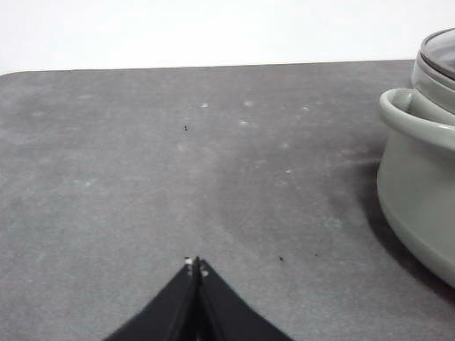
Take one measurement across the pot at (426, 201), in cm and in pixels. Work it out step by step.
Real size ≈ 16.6 cm
Edge pixels: (423, 39), (423, 265)
Apparent size = 265 - 39 = 226 px
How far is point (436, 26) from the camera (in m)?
0.73
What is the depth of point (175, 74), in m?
0.72
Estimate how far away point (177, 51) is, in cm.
74.4
